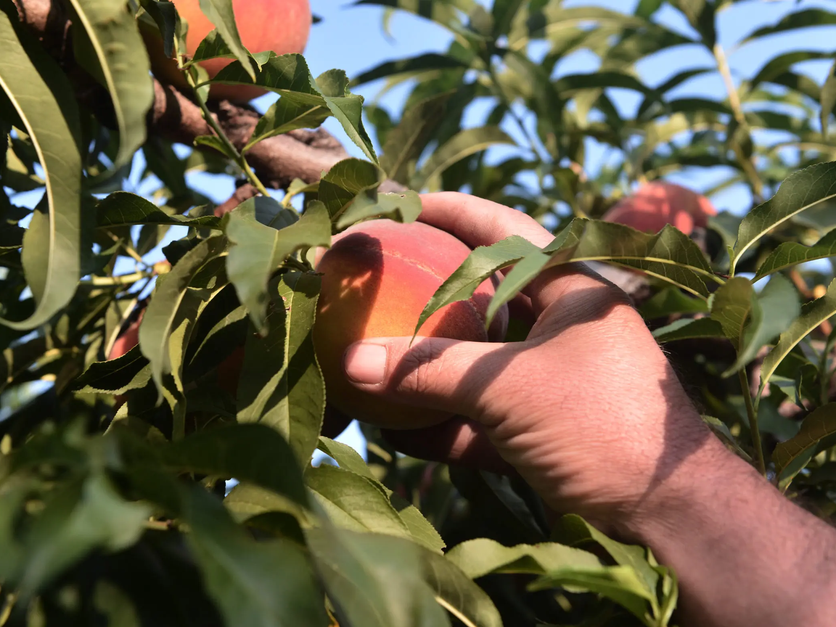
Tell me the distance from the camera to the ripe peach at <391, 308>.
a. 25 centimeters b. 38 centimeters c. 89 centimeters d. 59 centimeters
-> b
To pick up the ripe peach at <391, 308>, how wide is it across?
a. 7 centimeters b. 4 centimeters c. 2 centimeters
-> a
